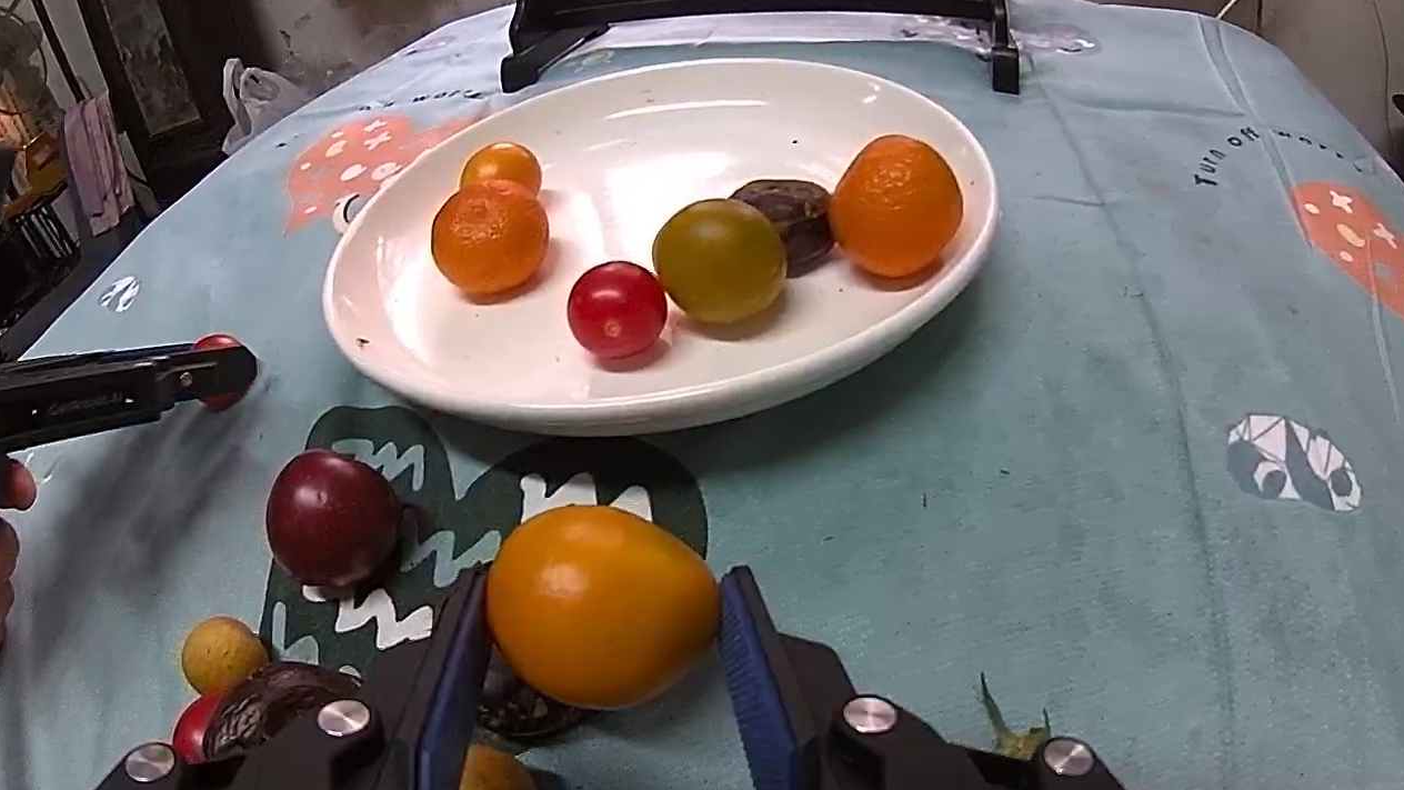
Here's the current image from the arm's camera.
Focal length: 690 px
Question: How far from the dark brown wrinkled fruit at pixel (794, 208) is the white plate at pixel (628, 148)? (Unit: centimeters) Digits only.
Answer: 13.9

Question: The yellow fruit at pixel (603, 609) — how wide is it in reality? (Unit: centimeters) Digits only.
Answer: 3.8

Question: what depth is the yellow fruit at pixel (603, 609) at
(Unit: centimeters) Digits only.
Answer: 10.3

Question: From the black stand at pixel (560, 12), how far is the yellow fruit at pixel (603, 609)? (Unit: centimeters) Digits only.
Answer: 51.0

